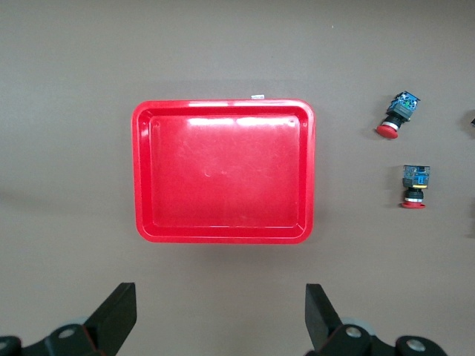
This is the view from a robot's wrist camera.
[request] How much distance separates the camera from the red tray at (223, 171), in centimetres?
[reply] ~56.9 cm.
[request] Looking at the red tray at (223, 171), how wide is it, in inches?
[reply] ~13.0 in.
